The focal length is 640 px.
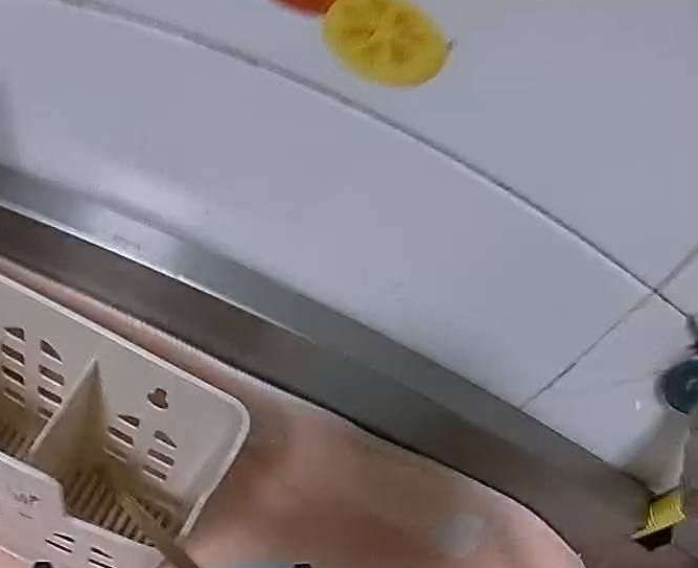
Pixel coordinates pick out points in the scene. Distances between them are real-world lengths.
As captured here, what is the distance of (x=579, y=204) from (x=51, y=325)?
0.223 metres

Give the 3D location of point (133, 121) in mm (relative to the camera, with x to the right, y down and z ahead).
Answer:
(-93, -77, 277)

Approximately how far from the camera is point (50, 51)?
0.840 feet

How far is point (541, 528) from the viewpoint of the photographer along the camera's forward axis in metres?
0.356

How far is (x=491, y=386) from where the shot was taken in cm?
34.0

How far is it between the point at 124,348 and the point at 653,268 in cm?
22.8

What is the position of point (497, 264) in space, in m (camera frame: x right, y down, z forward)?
(0.068, -0.011, 0.288)

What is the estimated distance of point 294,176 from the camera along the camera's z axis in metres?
0.283

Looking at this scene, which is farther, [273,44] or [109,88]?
[109,88]

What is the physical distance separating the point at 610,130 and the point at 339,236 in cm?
13.4

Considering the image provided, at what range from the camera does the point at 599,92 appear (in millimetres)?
222

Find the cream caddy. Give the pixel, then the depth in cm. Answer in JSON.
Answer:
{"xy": [13, 429], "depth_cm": 29.8}

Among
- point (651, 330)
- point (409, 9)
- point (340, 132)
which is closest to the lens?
point (409, 9)

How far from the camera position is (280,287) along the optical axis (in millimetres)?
324

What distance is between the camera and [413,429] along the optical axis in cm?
33.9

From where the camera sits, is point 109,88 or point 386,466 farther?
point 386,466

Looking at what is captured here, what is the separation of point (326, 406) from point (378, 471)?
5.0 centimetres

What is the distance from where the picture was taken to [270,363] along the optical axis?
12.92 inches
